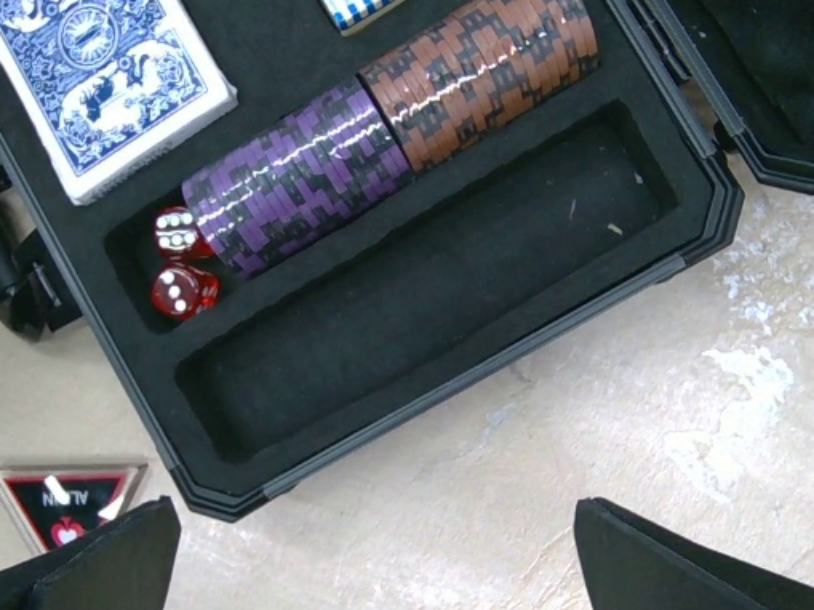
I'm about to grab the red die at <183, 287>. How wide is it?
0.9 inches.
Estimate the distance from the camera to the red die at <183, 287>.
9.5 inches.
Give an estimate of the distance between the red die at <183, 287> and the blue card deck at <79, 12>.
3.9 inches.
